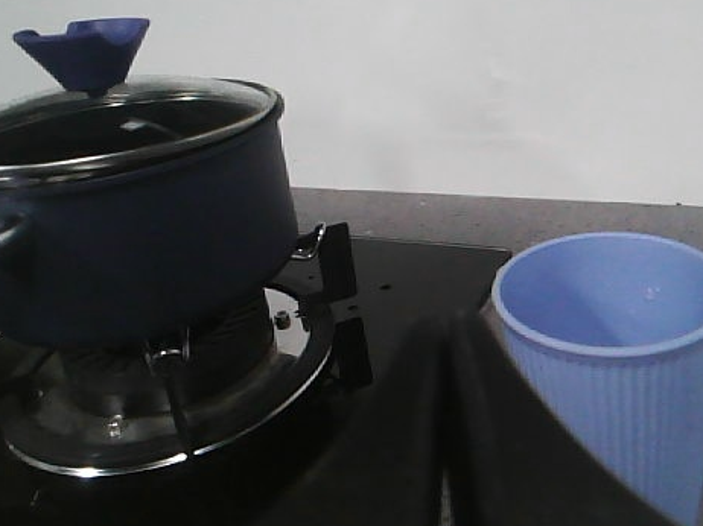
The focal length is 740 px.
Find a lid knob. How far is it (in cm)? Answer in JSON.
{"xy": [89, 58], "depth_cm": 34.9}
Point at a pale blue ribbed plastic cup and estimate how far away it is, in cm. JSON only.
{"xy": [617, 316], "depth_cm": 30.1}
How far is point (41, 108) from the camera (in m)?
0.371
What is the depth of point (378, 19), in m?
0.596
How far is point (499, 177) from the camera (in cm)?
61.3
